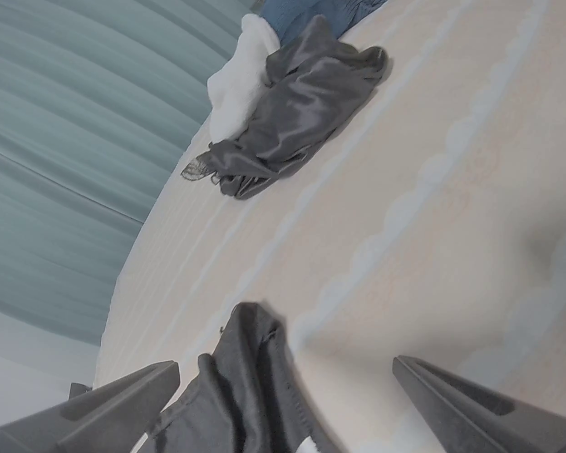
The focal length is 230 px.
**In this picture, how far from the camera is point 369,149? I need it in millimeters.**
That's 156 millimeters.

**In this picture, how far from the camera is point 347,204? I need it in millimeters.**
That's 149 millimeters.

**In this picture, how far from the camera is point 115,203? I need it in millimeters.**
That's 1390 millimeters.

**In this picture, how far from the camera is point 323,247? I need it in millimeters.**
That's 149 millimeters.

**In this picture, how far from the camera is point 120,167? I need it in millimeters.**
That's 1305 millimeters.

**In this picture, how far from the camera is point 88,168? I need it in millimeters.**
That's 1221 millimeters.

